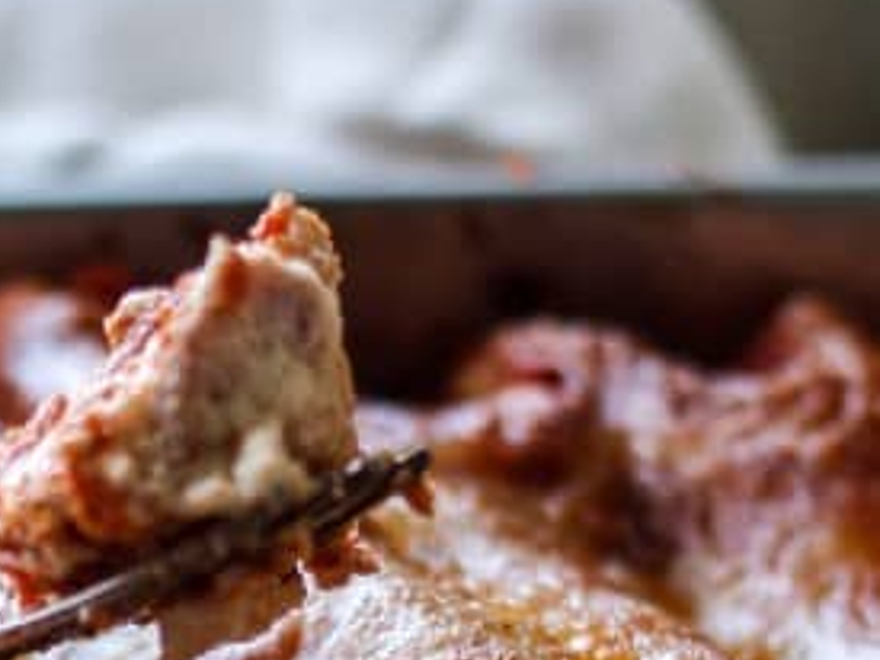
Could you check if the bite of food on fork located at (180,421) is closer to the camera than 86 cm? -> Yes.
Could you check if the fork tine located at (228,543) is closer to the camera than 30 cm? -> No.
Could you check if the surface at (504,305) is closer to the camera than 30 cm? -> No.
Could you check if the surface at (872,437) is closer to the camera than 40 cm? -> No.
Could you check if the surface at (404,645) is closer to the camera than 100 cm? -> Yes.
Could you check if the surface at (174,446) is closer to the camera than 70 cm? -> Yes.
